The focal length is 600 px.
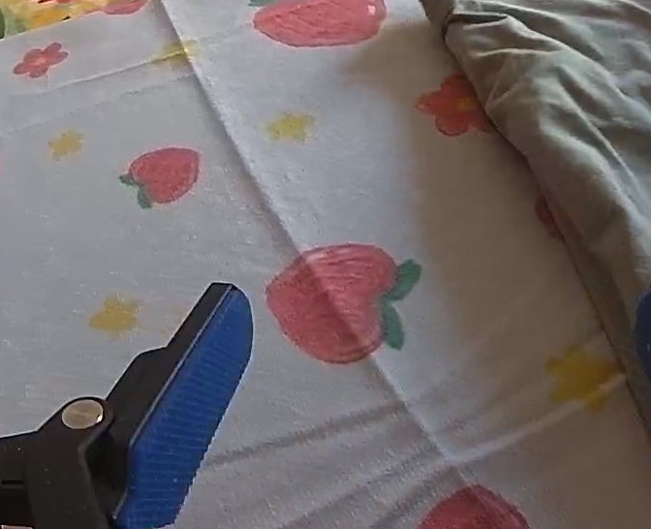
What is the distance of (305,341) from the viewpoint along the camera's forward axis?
0.197m

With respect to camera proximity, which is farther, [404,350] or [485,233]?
[485,233]

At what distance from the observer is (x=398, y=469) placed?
0.547 feet

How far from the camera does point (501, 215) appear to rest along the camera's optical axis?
224mm

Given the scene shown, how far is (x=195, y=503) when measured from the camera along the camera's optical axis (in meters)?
0.164

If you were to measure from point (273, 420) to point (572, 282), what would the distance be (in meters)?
0.114

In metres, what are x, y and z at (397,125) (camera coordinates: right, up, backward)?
(0.032, 0.061, -0.258)

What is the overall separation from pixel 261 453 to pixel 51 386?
77mm

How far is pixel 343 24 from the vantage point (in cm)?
31.0

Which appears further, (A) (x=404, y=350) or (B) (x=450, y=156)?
(B) (x=450, y=156)

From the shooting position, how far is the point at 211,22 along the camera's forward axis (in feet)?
1.052

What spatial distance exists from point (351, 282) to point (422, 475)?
0.073m

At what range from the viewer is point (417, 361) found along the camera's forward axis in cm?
18.7

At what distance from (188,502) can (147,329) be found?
62 millimetres

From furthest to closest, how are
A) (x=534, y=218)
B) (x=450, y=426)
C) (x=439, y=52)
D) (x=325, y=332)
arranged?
(x=439, y=52) > (x=534, y=218) > (x=325, y=332) > (x=450, y=426)

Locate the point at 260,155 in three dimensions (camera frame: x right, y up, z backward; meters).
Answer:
(-0.028, 0.045, -0.251)

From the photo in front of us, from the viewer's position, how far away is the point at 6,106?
0.288 meters

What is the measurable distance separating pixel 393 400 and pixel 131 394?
0.107 metres

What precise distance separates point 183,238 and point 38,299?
0.064m

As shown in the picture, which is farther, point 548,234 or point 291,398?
point 548,234

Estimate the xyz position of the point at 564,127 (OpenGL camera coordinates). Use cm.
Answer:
(9.3, 5.2, -21.6)

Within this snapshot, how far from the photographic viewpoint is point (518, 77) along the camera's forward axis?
23.6cm

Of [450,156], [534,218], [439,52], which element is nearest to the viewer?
[534,218]
